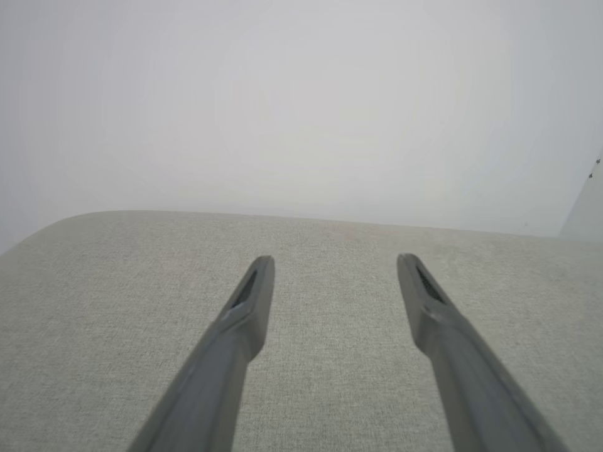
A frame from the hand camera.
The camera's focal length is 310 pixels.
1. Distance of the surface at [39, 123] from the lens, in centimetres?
57.2
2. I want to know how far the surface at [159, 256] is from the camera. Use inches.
15.5
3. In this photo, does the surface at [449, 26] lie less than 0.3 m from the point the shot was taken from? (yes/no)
No.
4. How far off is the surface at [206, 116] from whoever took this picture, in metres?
0.574
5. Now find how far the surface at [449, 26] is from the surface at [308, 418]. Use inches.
24.8
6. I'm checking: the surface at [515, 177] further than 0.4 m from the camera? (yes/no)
Yes.
